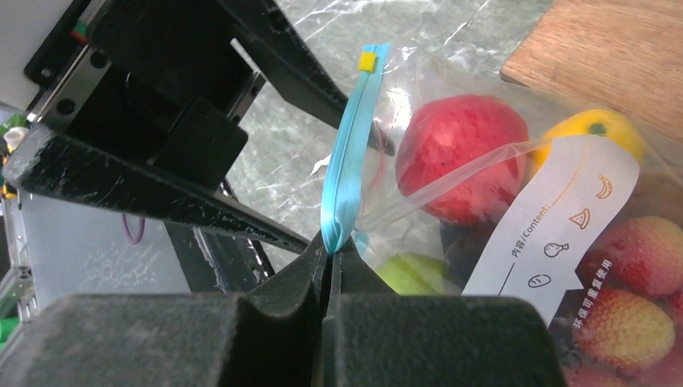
Q: Estimate depth: the spot at pixel (83, 172). Round it. Tell me briefly.
A: Its depth is about 0.12 m.
Q: What depth would a depth sensor at the camera report for the spot at pixel (228, 166)? Round it. Tell me briefly.
A: The camera is 0.19 m from the spot at pixel (228, 166).
Q: Camera-to-spot at pixel (482, 136) range? Round it. Tell me briefly.
A: About 0.18 m.
